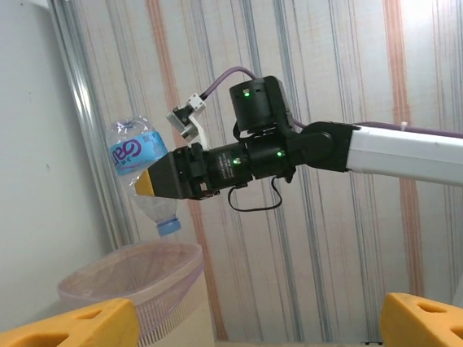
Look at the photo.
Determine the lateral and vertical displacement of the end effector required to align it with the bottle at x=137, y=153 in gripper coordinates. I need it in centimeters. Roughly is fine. left 16; down 7
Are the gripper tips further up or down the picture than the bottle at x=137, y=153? down
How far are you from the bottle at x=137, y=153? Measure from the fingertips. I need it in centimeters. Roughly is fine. 39
